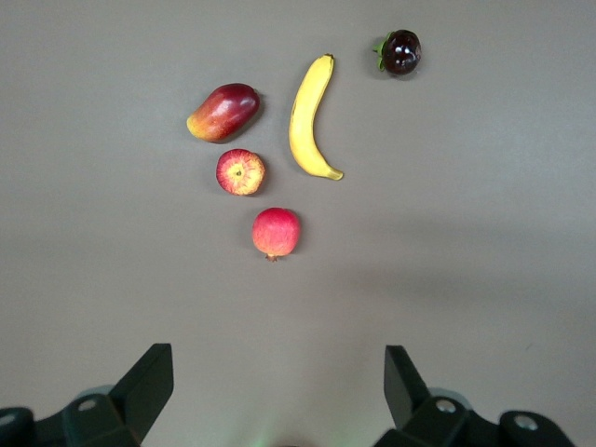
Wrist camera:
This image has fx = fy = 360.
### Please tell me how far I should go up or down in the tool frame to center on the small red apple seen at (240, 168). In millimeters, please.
It's 118 mm up.

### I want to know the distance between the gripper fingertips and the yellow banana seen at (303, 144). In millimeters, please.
Estimated at 441 mm.

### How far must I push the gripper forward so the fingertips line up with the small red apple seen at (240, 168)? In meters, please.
0.398 m in the pointing direction.

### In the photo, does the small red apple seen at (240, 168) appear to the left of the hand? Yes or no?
Yes

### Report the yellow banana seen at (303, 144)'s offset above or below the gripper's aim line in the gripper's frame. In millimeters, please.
You'd move 155 mm up.

